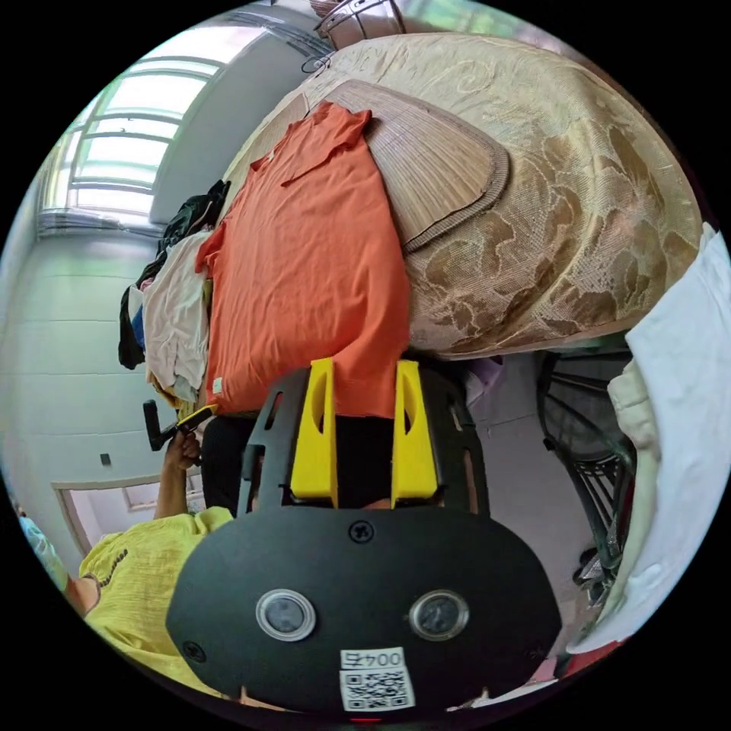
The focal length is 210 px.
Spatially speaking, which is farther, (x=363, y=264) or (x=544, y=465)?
(x=544, y=465)

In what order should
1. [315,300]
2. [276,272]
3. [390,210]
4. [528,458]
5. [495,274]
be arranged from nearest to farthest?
[495,274] < [390,210] < [315,300] < [276,272] < [528,458]

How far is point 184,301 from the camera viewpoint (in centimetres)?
62.1

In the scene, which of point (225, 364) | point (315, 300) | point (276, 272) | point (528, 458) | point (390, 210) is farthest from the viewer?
point (528, 458)

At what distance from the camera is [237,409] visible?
489mm

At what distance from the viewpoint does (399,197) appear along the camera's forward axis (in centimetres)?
18.0

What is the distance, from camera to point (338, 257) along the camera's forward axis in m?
0.23

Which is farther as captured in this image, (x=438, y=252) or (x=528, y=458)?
(x=528, y=458)

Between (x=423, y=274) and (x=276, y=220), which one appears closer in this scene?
(x=423, y=274)

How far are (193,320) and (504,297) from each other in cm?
91.8

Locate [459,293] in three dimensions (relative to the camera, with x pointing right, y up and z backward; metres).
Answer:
(0.083, 0.071, -0.175)

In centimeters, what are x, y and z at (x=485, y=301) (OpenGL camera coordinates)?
(10.9, 6.4, -17.3)

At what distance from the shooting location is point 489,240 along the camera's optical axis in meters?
0.14

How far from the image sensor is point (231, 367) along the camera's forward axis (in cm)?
43.9

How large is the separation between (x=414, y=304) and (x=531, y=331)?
0.12 meters

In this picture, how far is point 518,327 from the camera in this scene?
171mm

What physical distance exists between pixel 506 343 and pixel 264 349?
349 millimetres

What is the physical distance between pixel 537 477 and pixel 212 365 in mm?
1107

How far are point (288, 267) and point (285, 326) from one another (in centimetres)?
9.8

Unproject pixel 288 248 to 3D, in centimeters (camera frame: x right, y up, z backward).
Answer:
(-13.4, 20.5, -30.5)

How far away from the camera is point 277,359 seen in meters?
0.31

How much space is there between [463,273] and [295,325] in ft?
0.72

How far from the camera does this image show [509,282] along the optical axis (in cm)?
15.3
